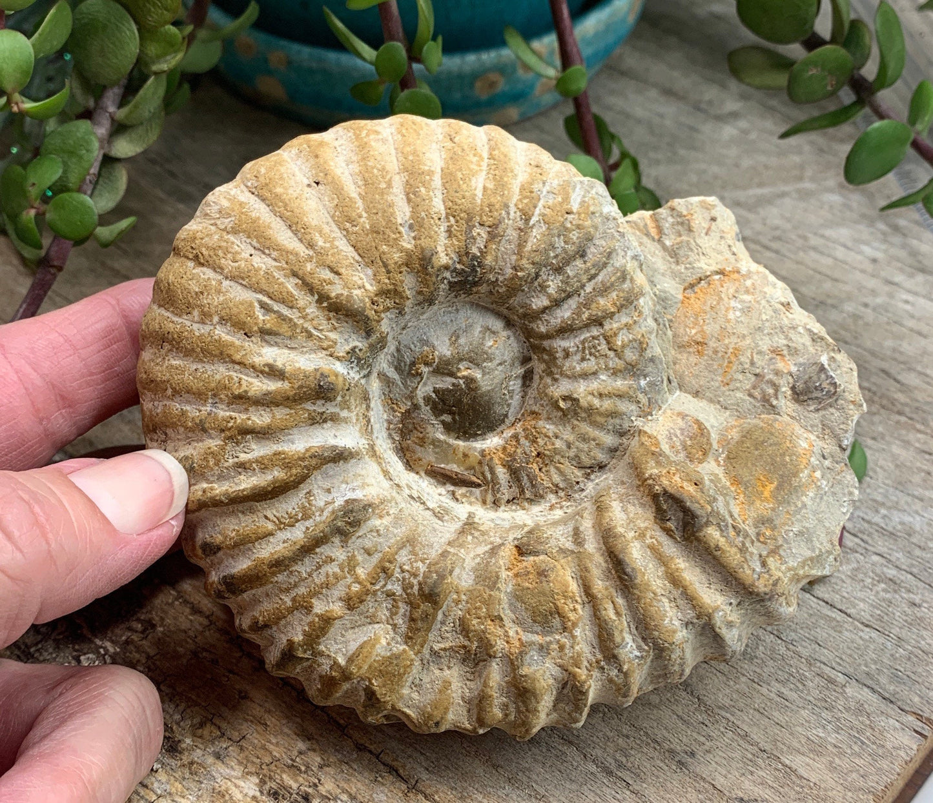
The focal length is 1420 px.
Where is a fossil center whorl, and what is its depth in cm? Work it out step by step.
Location: (452, 387)
Edge pixels: (427, 475), (474, 304)
Size in the image = √((474 − 427)² + (475 − 304)²) = 177 px
Physical size ≈ 2.4 cm
Depth = focal length × physical size ÷ size in the image = 1420 × 2.4 ÷ 177 = 19.3 cm
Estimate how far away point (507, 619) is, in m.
0.186
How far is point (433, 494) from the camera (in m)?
0.196
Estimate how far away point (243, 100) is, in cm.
29.9
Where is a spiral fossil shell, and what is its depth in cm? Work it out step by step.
Location: (486, 424)
Edge pixels: (144, 318), (833, 536)
Size in the image = √((833 − 144)² + (536 − 318)²) = 723 px
Physical size ≈ 9.6 cm
Depth = focal length × physical size ÷ size in the image = 1420 × 9.6 ÷ 723 = 18.9 cm
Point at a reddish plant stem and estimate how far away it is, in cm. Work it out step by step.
Location: (87, 186)
Edge pixels: (29, 317), (128, 77)
Size in the image = √((128 − 29)² + (317 − 77)²) = 260 px
Physical size ≈ 4.3 cm
Depth = focal length × physical size ÷ size in the image = 1420 × 4.3 ÷ 260 = 23.5 cm
